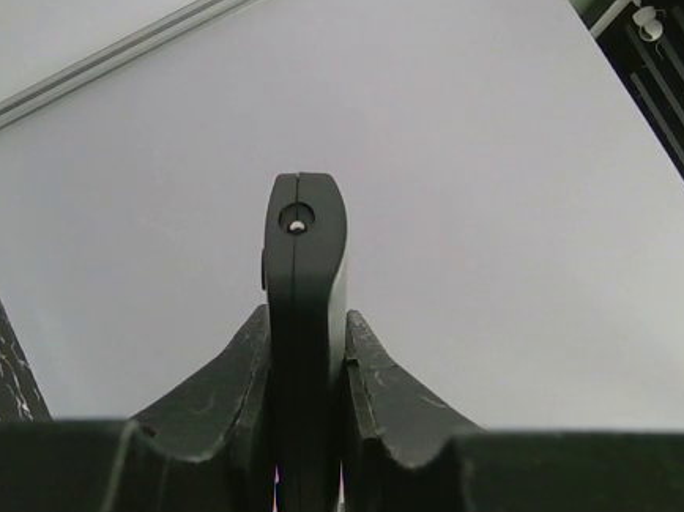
Operator: Straight-line distance, the spot at pixel (680, 96) to the spot at pixel (637, 13)?
(A) 0.215 meters
(B) 0.591 meters
(C) 0.357 meters
Robot: (C)
Operator: Would the spot at pixel (161, 424) be more than 0.1 meters from the camera in this shot?
(A) No
(B) Yes
Robot: (A)
Operator: Give me the difference in range between the spot at pixel (637, 13) and the spot at pixel (221, 383), the first being farther.
(A) 4.395 meters
(B) 2.241 meters
Robot: (B)
Operator: Depth of the spot at pixel (472, 95) from the viewer?
(A) 0.095 meters
(B) 0.203 meters
(C) 0.919 meters
(D) 0.431 meters
Robot: (C)
Operator: Quick one: depth of the spot at pixel (457, 153)?
(A) 0.425 meters
(B) 0.198 meters
(C) 0.911 meters
(D) 0.092 meters
Robot: (C)
Operator: Tell me the distance between the spot at pixel (472, 95) and the spot at pixel (16, 301).
(A) 0.297 meters
(B) 0.468 meters
(C) 0.189 meters
(D) 0.738 meters
Robot: (D)
